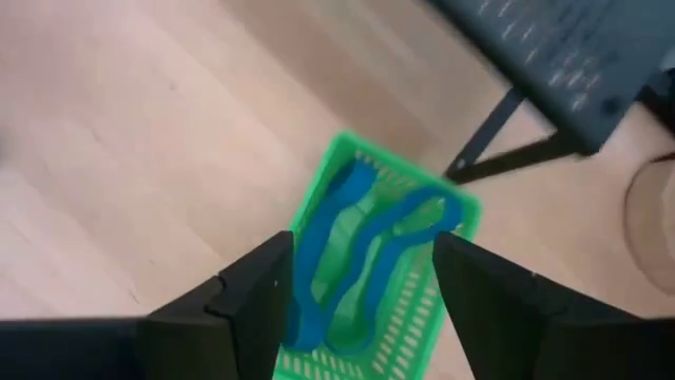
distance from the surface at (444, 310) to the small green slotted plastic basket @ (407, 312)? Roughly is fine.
Roughly 3cm
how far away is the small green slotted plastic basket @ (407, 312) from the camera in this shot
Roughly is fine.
Roughly 24cm
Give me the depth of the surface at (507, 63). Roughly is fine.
Roughly 16cm
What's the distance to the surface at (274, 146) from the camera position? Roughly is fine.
Roughly 27cm
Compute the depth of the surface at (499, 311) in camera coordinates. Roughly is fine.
Roughly 7cm
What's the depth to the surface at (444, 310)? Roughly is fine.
Roughly 22cm
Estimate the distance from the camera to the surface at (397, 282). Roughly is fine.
Roughly 26cm
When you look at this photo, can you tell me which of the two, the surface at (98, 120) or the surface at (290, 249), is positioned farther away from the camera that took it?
The surface at (98, 120)
